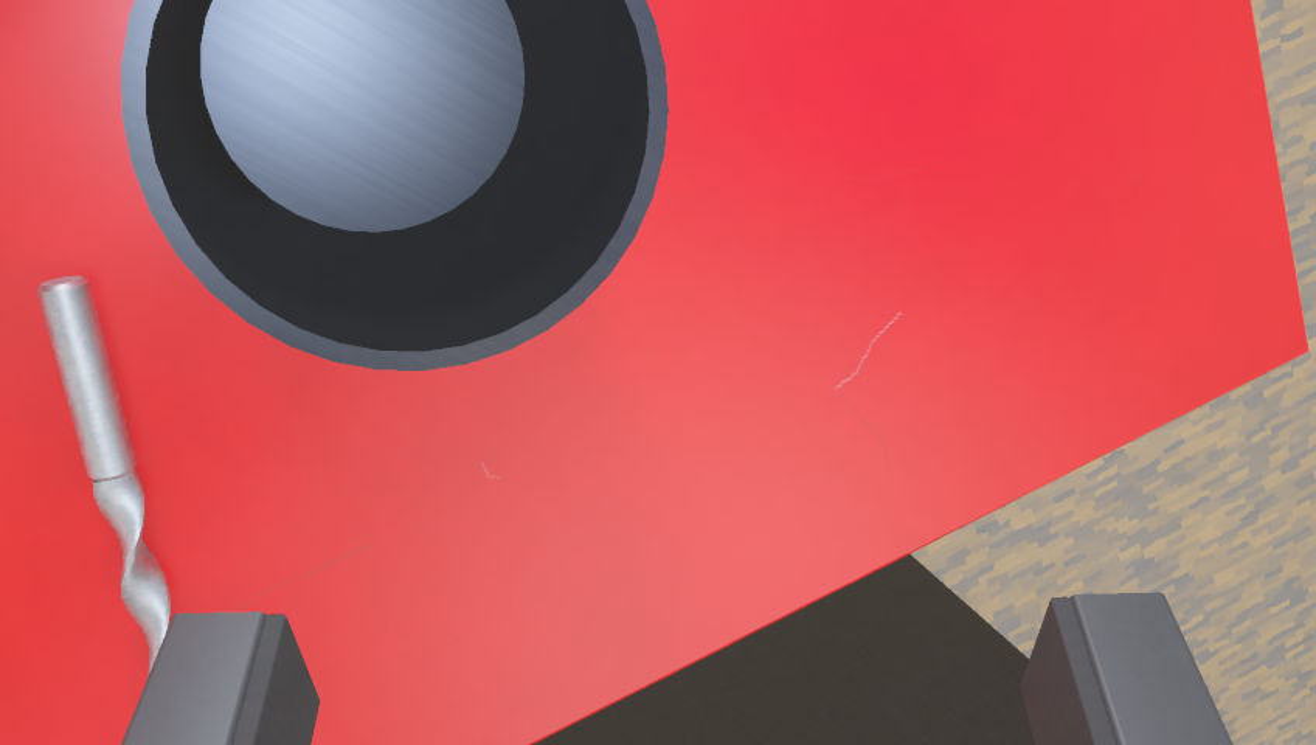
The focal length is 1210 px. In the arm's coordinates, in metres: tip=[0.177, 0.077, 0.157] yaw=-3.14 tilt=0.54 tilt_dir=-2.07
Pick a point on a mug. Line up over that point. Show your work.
Mug: at (396, 162)
Spot straight below the gripper: (448, 273)
Error right in the picture ≈ -0.010 m
Error up in the picture ≈ 0.028 m
Picture right, in the arm's axes = (cos(yaw), sin(yaw)) = (cos(-3.14), sin(-3.14)) = (-1.000, -0.002)
Picture up, in the arm's axes = (-sin(yaw), cos(yaw)) = (0.002, -1.000)
Move = error right × picture right + error up × picture up = -0.010 × (-1.000, -0.002) + 0.028 × (0.002, -1.000) = (0.010, -0.028) m
Goal = tip + move = (0.177, 0.077) + (0.010, -0.028) = (0.187, 0.049) m
Distance to move = √(0.010² + (-0.028)²) = 0.030 m
Already lined up (within 0.02 m)? 0.030 ≥ 0.02, so no
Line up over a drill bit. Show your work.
Drill bit: at (106, 446)
Spot straight below the gripper: (448, 273)
Error right in the picture ≈ -0.078 m
Error up in the picture ≈ -0.030 m
Picture right, in the arm's axes = (cos(yaw), sin(yaw)) = (cos(-3.14), sin(-3.14)) = (-1.000, -0.002)
Picture up, in the arm's axes = (-sin(yaw), cos(yaw)) = (0.002, -1.000)
Move = error right × picture right + error up × picture up = -0.078 × (-1.000, -0.002) + (-0.030) × (0.002, -1.000) = (0.078, 0.030) m
Goal = tip + move = (0.177, 0.077) + (0.078, 0.030) = (0.255, 0.107) m
Distance to move = √(0.078² + 0.030²) = 0.084 m
Already lined up (within 0.02 m)? 0.084 ≥ 0.02, so no
